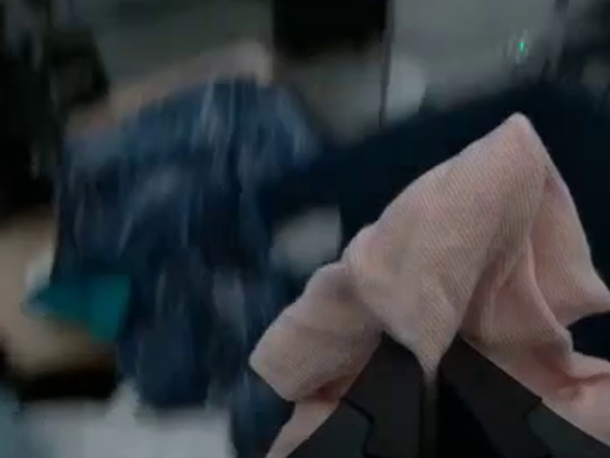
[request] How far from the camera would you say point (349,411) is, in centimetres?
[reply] 7.0 cm.
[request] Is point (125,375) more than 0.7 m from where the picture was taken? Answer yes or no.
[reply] no
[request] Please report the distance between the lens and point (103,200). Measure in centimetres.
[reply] Point (103,200) sits about 54.9 cm away.
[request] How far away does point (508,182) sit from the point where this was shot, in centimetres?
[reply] Close to 10.3 cm.
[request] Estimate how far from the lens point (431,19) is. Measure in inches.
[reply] That's 97.9 in.
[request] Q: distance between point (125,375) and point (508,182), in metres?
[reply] Somewhere around 0.466 m.
